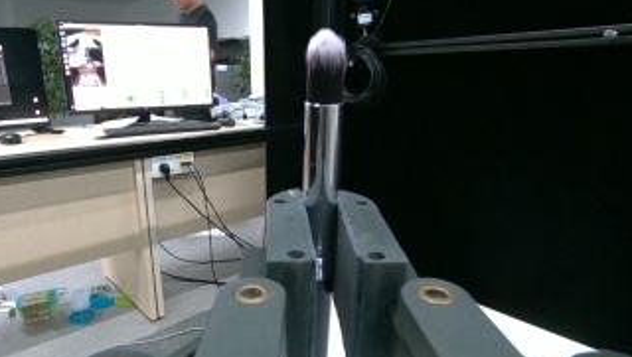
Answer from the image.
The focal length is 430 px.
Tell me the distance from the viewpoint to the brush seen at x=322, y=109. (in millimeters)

The camera is 98 mm from the brush seen at x=322, y=109.

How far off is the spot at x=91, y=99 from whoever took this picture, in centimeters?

128.7 cm or so.

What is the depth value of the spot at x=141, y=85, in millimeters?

I'd estimate 1370 mm.

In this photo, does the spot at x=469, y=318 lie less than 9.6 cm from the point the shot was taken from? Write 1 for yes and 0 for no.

1

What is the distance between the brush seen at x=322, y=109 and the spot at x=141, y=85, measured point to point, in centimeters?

approx 142.5 cm

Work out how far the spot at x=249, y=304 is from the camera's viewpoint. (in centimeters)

Its depth is about 6.7 cm.

